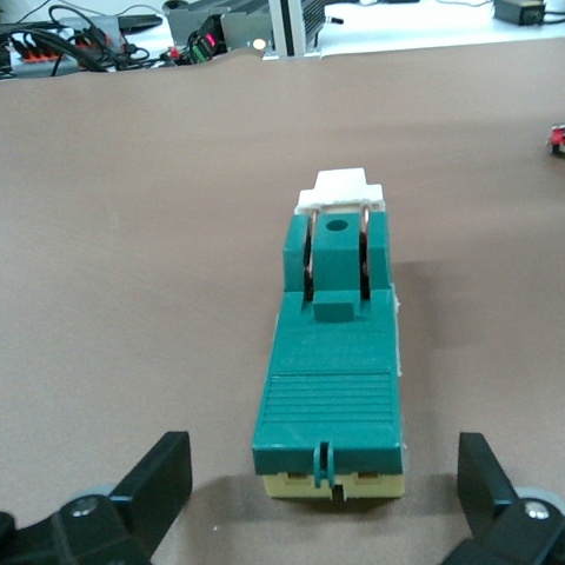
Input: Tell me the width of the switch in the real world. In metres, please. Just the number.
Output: 0.044
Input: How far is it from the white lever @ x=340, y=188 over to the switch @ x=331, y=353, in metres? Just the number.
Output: 0.086
